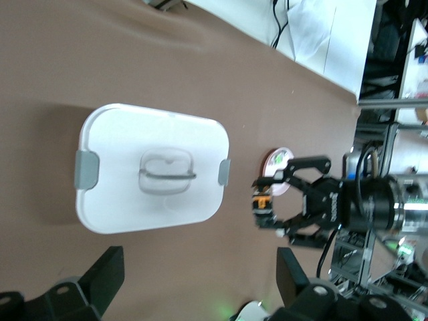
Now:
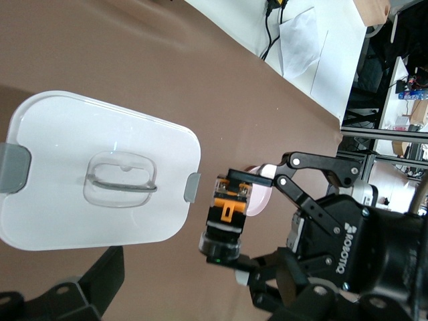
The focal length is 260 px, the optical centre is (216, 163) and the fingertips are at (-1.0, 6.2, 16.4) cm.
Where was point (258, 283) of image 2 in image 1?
[290, 233]
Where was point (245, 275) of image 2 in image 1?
[282, 230]
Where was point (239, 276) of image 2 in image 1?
[278, 231]
